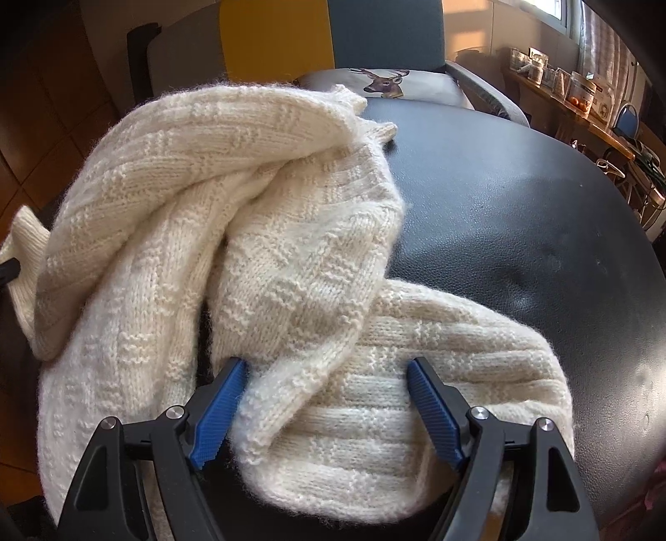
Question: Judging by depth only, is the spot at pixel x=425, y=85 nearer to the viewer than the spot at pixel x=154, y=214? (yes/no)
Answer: no

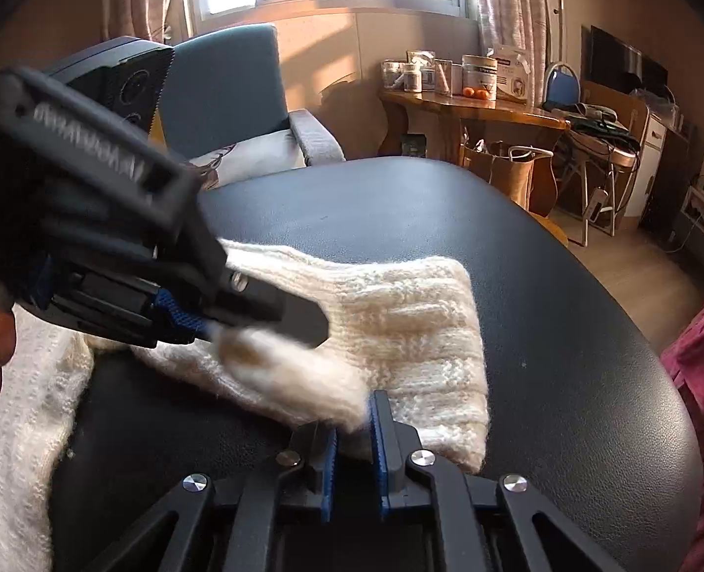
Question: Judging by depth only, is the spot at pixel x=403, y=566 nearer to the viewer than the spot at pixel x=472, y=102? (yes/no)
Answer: yes

